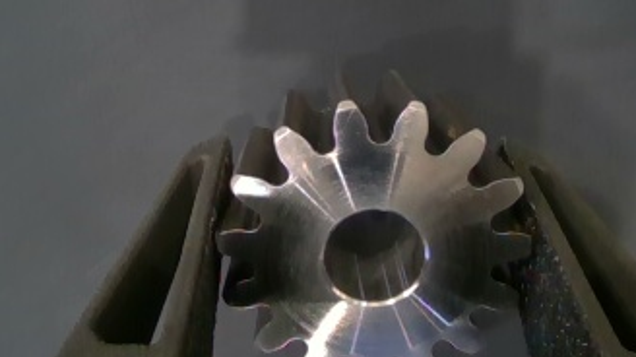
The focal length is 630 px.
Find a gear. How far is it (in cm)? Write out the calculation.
Pixel: (375, 249)
Edge pixels: (220, 244), (528, 244)
Size in the image = 528 − 220 = 308 px
Actual size ≈ 4.9 cm
Depth = focal length × actual size / size in the image = 630 × 4.9 / 308 = 10.0 cm
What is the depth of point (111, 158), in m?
0.157
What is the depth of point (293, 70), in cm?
14.8
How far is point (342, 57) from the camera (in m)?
0.146
